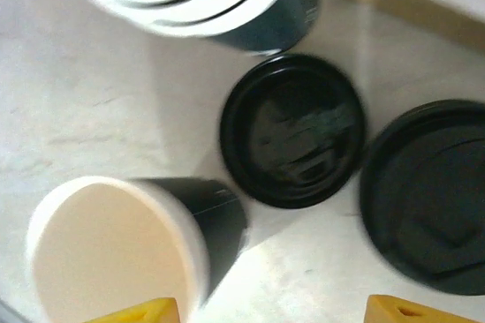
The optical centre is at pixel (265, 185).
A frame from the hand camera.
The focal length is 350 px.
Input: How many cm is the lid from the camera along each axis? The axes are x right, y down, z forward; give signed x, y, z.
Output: (1.8, -3.5, 22.0)
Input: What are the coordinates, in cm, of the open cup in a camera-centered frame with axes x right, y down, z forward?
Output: (-6.6, 2.7, 14.8)
